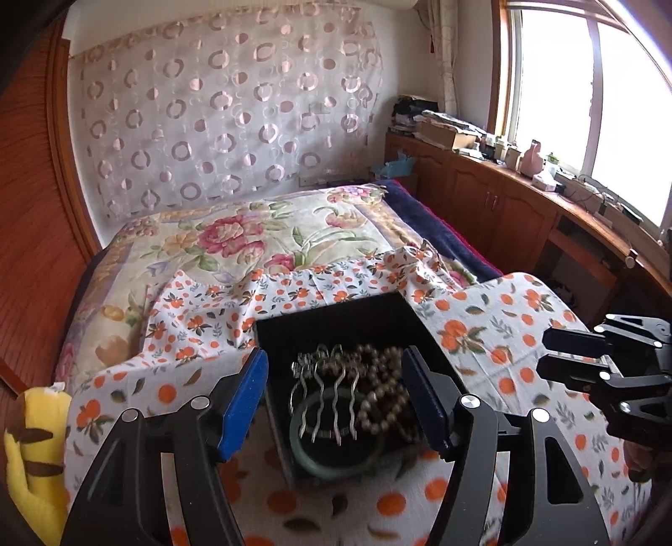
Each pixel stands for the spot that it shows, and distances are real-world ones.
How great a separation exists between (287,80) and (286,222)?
4.064 ft

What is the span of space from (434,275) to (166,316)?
2.491ft

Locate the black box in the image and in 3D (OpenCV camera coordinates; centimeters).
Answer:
(336, 324), at (0.1, 3.2, 21.5)

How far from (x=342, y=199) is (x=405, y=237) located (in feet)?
1.29

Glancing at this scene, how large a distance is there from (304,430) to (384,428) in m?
0.06

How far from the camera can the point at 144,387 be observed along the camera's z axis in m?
0.19

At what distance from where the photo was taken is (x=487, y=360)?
8.92 inches

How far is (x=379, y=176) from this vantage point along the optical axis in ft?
5.45

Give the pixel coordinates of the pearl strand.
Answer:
(384, 395)

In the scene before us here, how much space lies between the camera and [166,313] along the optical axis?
53.2 centimetres

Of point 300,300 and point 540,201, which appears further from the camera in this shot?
point 540,201

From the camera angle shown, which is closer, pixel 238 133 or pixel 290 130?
pixel 238 133

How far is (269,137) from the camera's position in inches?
63.02

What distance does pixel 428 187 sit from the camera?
1.66 metres

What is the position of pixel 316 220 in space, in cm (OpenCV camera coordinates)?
(-7.5, -26.1, 100.6)

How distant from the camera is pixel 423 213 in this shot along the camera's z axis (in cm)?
107.8

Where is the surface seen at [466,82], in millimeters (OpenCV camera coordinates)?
(999, -1554, 1323)

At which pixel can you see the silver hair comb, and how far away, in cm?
[326,393], 18.5 cm

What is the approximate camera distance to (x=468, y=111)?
1458 millimetres

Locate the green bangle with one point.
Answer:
[336, 462]

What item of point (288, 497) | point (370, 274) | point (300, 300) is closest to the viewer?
point (288, 497)
